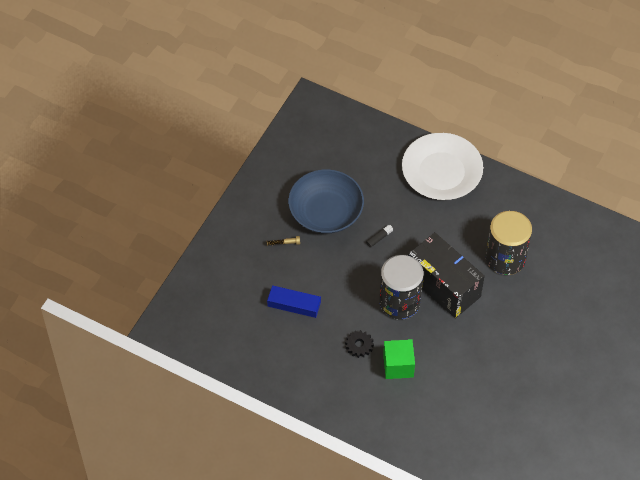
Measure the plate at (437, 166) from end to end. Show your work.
Real size ≈ 15.1 cm
Edges: (402, 166), (482, 166)
Size in pixels = 482 - 402 = 80 px
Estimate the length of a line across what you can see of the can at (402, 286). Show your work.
Real size ≈ 7.2 cm
Edges: (380, 285), (421, 288)
Size in pixels = sqrt((421 - 380)^2 + (288 - 285)^2) = 41 px
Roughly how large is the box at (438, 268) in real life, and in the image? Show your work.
Real size ≈ 14.4 cm
Edges: (415, 248), (475, 301)
Size in pixels = sqrt((475 - 415)^2 + (301 - 248)^2) = 80 px
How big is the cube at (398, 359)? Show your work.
Real size ≈ 6.5 cm
Edges: (397, 340), (400, 377)
Size in pixels = sqrt((400 - 397)^2 + (377 - 340)^2) = 37 px
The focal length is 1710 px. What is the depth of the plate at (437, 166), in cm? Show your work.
Distance = focal length * real size / size in pixels = 1710 * 15.1 / 80 = 322.8 cm
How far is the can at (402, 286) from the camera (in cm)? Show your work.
Distance = focal length * real size / size in pixels = 1710 * 7.2 / 41 = 300.3 cm
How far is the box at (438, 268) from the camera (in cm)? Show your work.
Distance = focal length * real size / size in pixels = 1710 * 14.4 / 80 = 307.8 cm
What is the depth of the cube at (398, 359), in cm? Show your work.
Distance = focal length * real size / size in pixels = 1710 * 6.5 / 37 = 300.4 cm
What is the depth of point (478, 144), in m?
4.373
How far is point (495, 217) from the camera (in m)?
3.049
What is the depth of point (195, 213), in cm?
426.0
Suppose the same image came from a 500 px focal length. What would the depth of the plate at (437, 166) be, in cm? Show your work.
Distance = focal length * real size / size in pixels = 500 * 15.1 / 80 = 94.4 cm
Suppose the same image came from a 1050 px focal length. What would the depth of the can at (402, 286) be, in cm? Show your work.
Distance = focal length * real size / size in pixels = 1050 * 7.2 / 41 = 184.4 cm
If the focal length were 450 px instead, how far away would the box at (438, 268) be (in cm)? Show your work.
Distance = focal length * real size / size in pixels = 450 * 14.4 / 80 = 81.0 cm
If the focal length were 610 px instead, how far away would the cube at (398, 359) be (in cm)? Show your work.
Distance = focal length * real size / size in pixels = 610 * 6.5 / 37 = 107.2 cm
